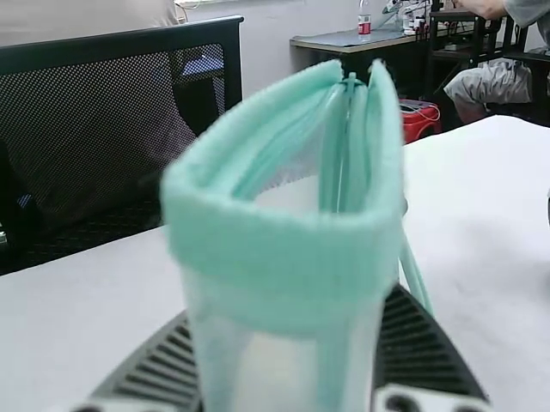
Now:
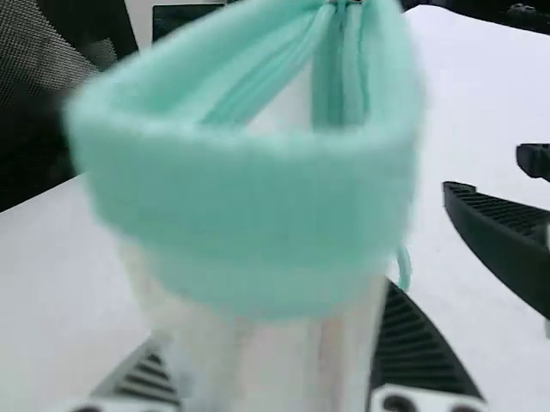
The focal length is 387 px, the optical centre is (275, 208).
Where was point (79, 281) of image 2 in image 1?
[180, 291]
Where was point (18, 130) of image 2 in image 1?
[140, 182]
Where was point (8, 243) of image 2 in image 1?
[125, 257]
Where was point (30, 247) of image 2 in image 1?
[143, 261]
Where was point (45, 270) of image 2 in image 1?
[153, 279]
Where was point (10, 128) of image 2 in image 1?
[135, 180]
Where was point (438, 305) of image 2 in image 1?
[517, 353]
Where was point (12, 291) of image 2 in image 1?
[124, 292]
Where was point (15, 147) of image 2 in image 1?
[134, 196]
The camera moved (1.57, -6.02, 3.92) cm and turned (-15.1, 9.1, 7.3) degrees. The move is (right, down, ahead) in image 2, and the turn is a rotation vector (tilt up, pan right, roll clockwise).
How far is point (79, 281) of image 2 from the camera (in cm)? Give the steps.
Match in image 1: (180, 291)
Lens distortion: small
Corrected for the turn = (180, 291) rotated by (15.1, -9.1, -7.3) degrees = (120, 205)
Disparity in y = 205 − 281 = -76 px
Pixels from centre = 205 − 208 = -3 px
Depth = (focal length × move down − pixels from centre × move ahead) ÷ disparity = (387 × (-6.02) − (-3) × 3.92) ÷ (-76) = (-2329.74 − (-11.76)) ÷ (-76) = -2317.98 ÷ (-76) = 30.5 cm
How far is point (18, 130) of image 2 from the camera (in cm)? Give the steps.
Match in image 1: (140, 182)
Lens distortion: small
Corrected for the turn = (140, 182) rotated by (15.1, -9.1, -7.3) degrees = (47, 94)
Disparity in y = 94 − 130 = -36 px
Pixels from centre = 94 − 208 = -114 px
Depth = (focal length × move down − pixels from centre × move ahead) ÷ disparity = (387 × (-6.02) − (-114) × 3.92) ÷ (-36) = (-2329.74 − (-446.88)) ÷ (-36) = -1882.86 ÷ (-36) = 52.3 cm
